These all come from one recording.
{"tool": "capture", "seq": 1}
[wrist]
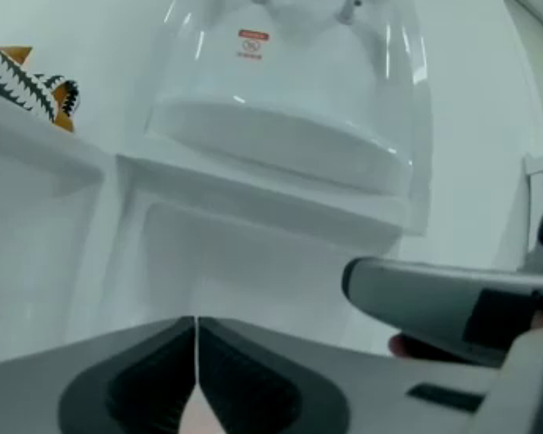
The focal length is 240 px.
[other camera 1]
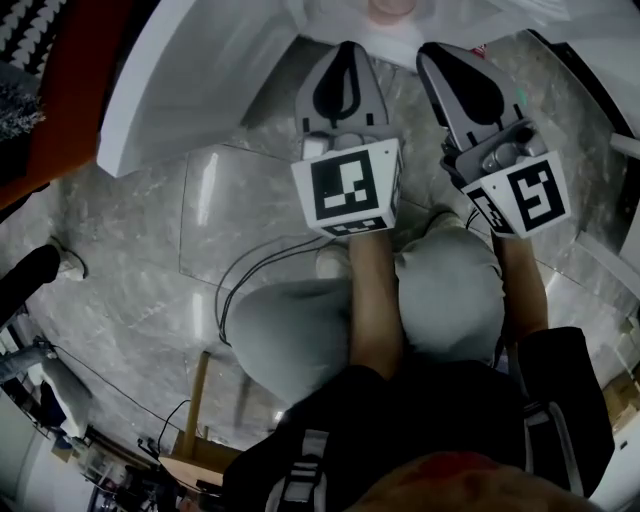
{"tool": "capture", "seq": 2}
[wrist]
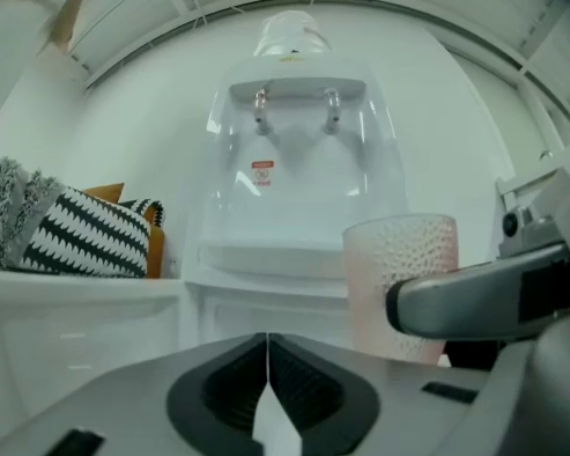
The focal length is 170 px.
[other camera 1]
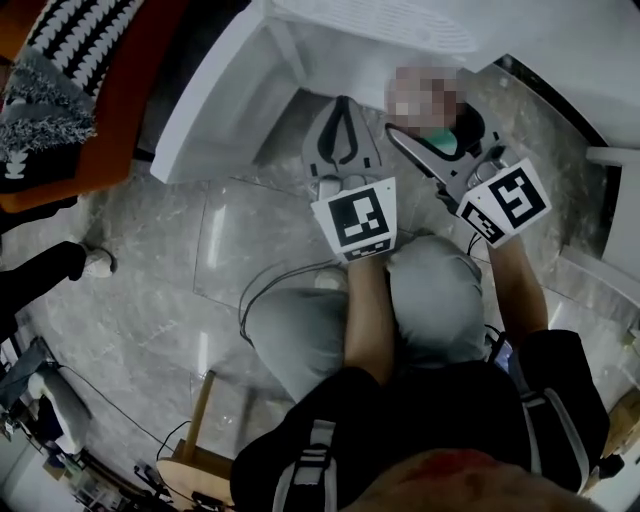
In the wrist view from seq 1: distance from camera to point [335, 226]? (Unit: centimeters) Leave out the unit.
23.8

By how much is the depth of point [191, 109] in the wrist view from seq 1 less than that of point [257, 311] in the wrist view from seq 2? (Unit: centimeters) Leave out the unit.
6.5

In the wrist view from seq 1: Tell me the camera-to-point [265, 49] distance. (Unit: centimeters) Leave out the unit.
23.3

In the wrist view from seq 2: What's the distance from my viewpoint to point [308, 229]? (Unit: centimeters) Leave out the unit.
23.6

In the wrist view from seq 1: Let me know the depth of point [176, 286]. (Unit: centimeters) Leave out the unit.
36.1

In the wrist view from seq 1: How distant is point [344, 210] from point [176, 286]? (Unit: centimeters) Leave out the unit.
29.2

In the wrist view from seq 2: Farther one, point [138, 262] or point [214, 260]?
point [138, 262]

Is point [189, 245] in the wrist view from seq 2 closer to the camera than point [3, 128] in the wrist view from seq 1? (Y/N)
N.

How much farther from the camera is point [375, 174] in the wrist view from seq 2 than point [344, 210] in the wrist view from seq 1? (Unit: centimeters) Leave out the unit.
3.9

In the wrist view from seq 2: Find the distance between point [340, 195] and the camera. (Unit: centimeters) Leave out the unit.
24.3

